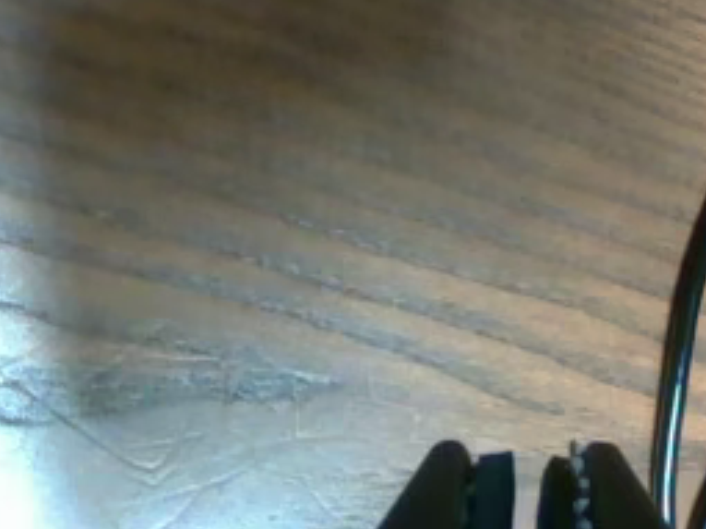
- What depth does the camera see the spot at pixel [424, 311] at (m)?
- 0.160 m
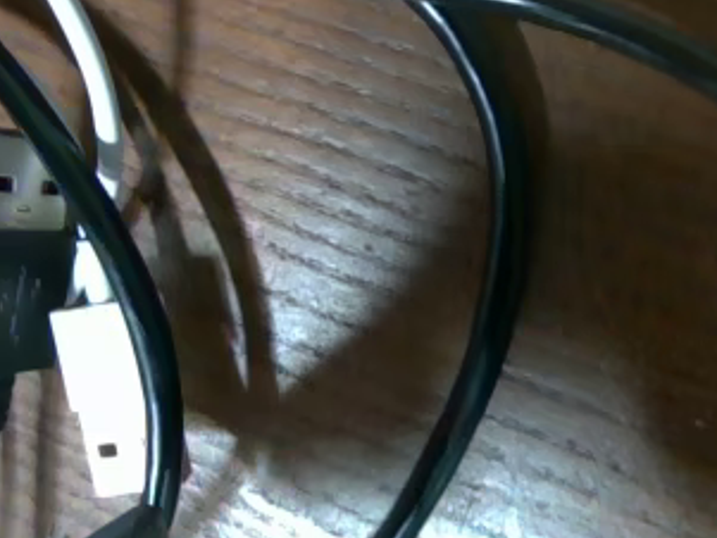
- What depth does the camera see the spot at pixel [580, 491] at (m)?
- 0.096 m
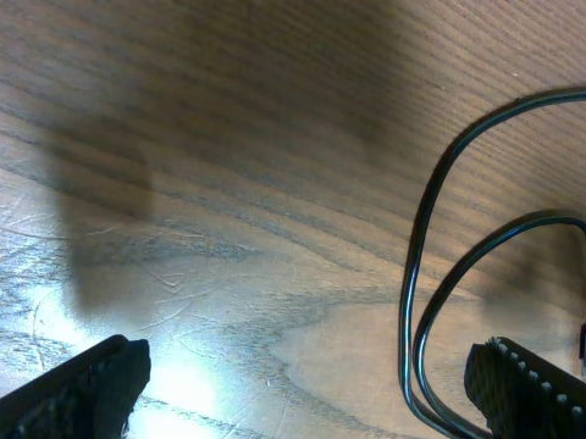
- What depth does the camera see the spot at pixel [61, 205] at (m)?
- 0.124 m
